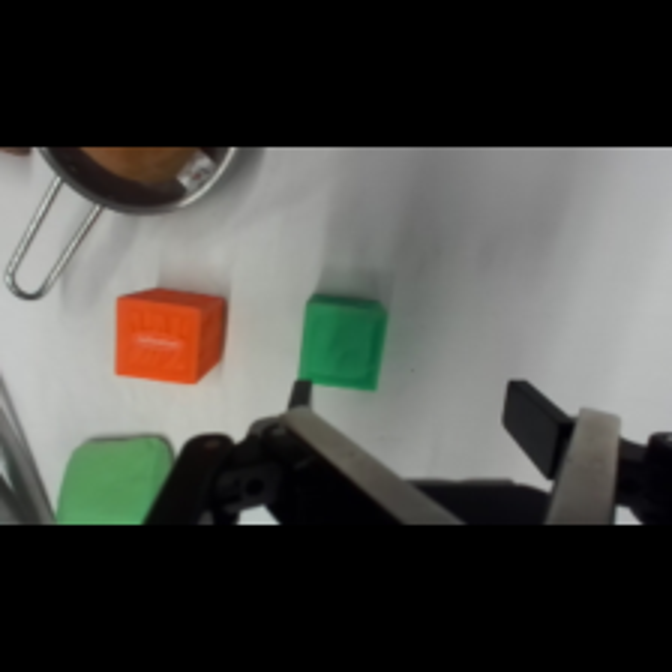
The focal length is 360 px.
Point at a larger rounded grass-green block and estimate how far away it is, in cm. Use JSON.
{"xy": [112, 478], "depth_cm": 28.0}
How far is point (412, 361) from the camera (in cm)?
29.1
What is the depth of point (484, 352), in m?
0.287
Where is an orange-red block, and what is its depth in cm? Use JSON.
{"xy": [169, 334], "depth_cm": 23.2}
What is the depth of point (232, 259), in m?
0.273
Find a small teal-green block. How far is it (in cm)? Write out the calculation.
Location: (346, 340)
Edge pixels: (304, 336), (382, 346)
Span in the image = √((382 - 304)² + (346 - 336)²) = 79 px
True span ≈ 5.0 cm
Distance = focal length · true span / span in the image = 360 · 5.0 / 79 = 22.8 cm
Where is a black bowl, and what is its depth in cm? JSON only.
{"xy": [136, 169], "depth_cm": 23.2}
